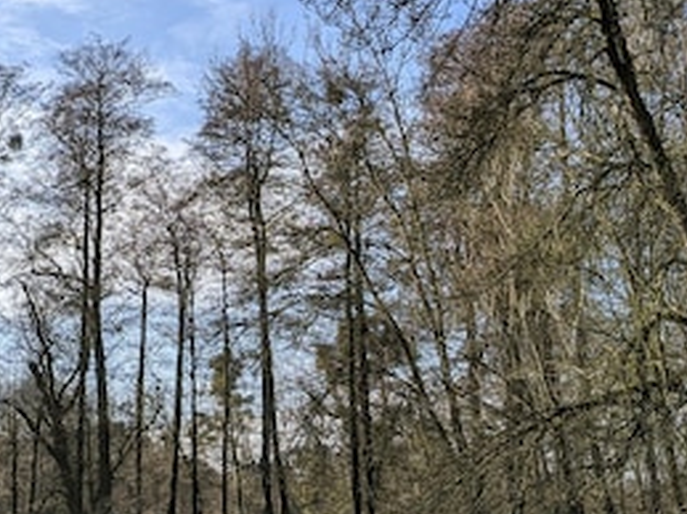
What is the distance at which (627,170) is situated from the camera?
14.3m

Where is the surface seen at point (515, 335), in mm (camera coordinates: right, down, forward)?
(3167, 1453, 22103)

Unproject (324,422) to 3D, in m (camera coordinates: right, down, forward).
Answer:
(-0.59, 5.14, 36.37)

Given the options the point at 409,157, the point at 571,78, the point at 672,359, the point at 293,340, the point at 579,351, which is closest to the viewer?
the point at 571,78

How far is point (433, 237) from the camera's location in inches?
972

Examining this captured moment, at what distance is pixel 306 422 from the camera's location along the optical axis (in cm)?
3569

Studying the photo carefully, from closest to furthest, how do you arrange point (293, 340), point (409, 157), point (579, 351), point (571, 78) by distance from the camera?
point (571, 78), point (579, 351), point (409, 157), point (293, 340)

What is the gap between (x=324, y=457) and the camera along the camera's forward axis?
121 feet

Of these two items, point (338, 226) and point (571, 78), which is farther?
point (338, 226)

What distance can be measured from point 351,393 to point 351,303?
8.39 ft

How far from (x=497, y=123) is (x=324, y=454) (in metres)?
25.2

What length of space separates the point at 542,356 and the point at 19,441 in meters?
40.5

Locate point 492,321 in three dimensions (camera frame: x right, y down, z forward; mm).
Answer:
(2792, 1236, 22587)

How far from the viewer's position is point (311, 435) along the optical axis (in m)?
36.5

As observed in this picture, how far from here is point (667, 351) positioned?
16.9 meters

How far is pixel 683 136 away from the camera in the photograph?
16845 millimetres

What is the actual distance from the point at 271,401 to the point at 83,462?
260 inches

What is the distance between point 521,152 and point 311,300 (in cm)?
1708

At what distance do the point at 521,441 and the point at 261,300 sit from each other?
844 inches

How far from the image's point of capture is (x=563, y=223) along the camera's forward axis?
1405 centimetres

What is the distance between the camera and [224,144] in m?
32.8

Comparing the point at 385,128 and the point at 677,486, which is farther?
the point at 385,128

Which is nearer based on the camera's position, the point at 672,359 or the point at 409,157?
the point at 672,359
